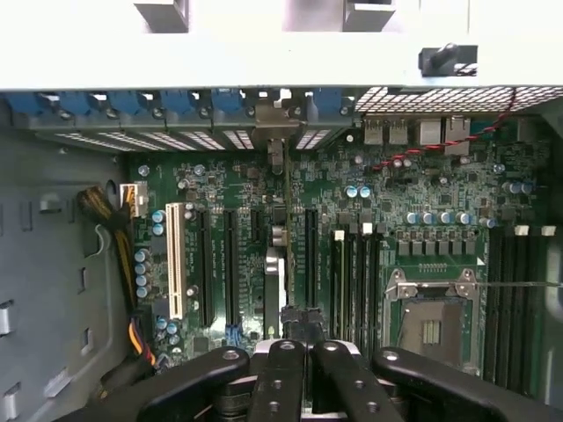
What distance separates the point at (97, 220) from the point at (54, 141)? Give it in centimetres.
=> 4.7
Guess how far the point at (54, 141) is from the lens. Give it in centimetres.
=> 18.0
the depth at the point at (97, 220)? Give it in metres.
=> 0.197
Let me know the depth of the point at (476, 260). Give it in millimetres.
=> 270
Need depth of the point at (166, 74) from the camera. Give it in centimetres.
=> 10.9
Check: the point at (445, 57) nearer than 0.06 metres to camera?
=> No
